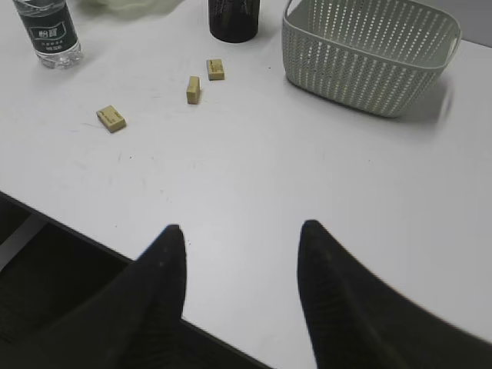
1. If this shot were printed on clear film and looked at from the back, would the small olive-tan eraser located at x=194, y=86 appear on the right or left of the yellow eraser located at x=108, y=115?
Left
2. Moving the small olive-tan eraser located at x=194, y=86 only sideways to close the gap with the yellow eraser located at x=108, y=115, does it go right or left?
Left
